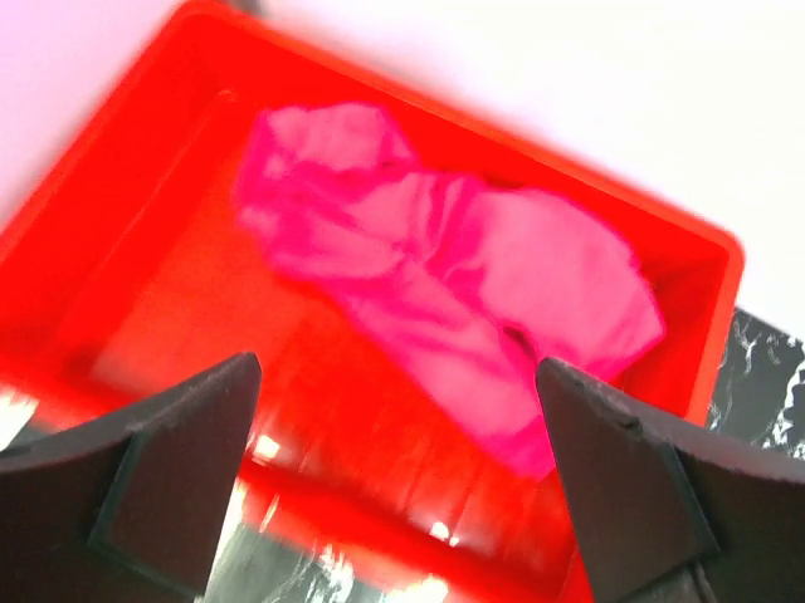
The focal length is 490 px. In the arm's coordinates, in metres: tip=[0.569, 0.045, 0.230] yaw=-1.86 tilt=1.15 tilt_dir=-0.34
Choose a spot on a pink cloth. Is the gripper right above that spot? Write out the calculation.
Pink cloth: pixel (473, 282)
Spot straight below the gripper: (368, 413)
Offset right in the image ~ 0.067 m
Offset up in the image ~ 0.087 m
Image right, in the arm's axes = (cos(yaw), sin(yaw)) = (cos(-1.86), sin(-1.86)) = (-0.285, -0.958)
Image up, in the arm's axes = (-sin(yaw), cos(yaw)) = (0.958, -0.285)
Move = offset right * image right + offset up * image up = 0.067 * (-0.285, -0.958) + 0.087 * (0.958, -0.285) = (0.064, -0.089) m
Goal = tip + move = (0.569, 0.045) + (0.064, -0.089) = (0.633, -0.044) m
Length of the move = sqrt(0.064**2 + (-0.089)**2) = 0.110 m
Lined up (within 0.02 m)? 0.110 >= 0.02, so no
